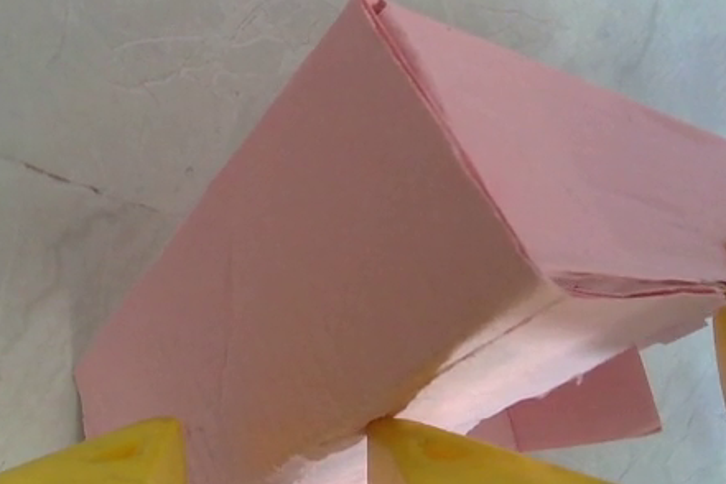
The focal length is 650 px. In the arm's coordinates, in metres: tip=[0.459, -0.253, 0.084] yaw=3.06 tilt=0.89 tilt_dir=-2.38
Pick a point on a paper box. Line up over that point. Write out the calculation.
Paper box: at (509, 223)
Going straight down, the gripper lands at: (277, 454)
Gap right in the picture ≈ 0.002 m
Gap up in the picture ≈ 0.029 m
Picture right, in the arm's axes = (cos(yaw), sin(yaw)) = (cos(3.06), sin(3.06)) = (-0.997, 0.082)
Picture up, in the arm's axes = (-sin(yaw), cos(yaw)) = (-0.082, -0.997)
Move = gap right × picture right + gap up × picture up = 0.002 × (-0.997, 0.082) + 0.029 × (-0.082, -0.997) = (-0.004, -0.029) m
Goal = tip + move = (0.459, -0.253) + (-0.004, -0.029) = (0.455, -0.282) m
Length of the move = √((-0.004)² + (-0.029)²) = 0.029 m
Lined up to begin with (within 0.02 m)? 0.029 ≥ 0.02, so no
